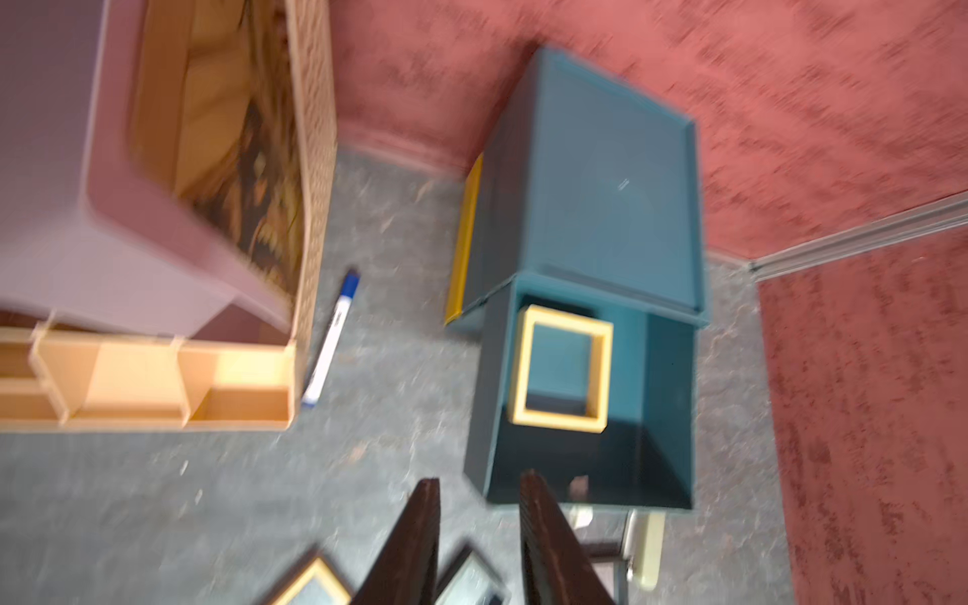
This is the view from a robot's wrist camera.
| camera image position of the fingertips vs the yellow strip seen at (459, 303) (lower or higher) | lower |
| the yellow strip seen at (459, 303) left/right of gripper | left |
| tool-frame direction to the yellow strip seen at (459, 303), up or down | down |
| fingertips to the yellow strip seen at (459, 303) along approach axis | 10.8 in |
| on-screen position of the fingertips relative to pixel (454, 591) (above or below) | above |
